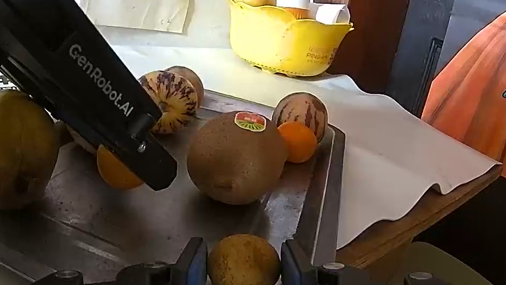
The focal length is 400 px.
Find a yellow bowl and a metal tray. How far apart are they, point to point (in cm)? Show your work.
Yellow bowl: pixel (274, 41), depth ~ 56.7 cm
Metal tray: pixel (90, 228), depth ~ 18.6 cm
Gap in the image plane ~ 23.4 cm
Depth gap = 56.7 - 18.6 = 38.1 cm
Total distance = sqrt(gap in the image plane**2 + depth gap**2) = sqrt(23.4**2 + 38.1**2) = 44.7 cm
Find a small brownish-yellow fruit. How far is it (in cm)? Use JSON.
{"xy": [244, 267], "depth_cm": 13.2}
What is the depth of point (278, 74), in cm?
62.7
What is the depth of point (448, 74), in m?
0.752
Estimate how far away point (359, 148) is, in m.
0.364
